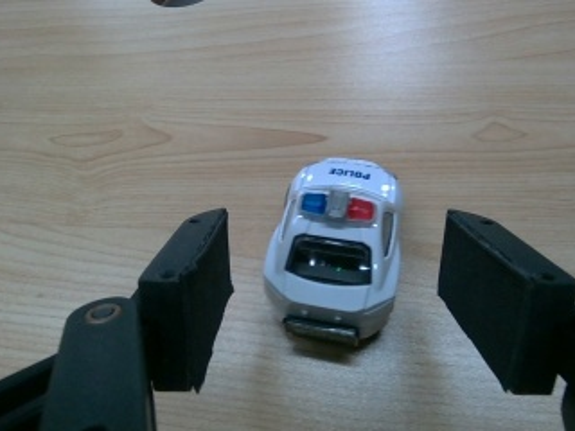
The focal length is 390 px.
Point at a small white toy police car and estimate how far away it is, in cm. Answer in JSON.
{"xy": [331, 259], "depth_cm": 11.2}
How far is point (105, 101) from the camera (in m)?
0.199
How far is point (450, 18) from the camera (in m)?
0.211
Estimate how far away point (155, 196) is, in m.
0.164
